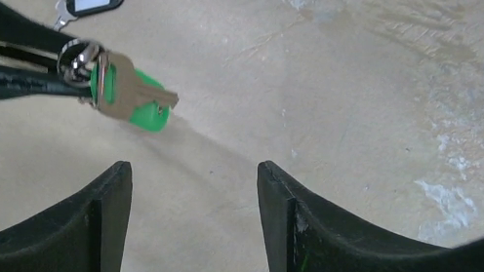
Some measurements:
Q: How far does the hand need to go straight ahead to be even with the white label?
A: About 18.5 centimeters, forward only.
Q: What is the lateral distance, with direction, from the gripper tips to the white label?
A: Roughly 8.2 centimeters left for the white label.
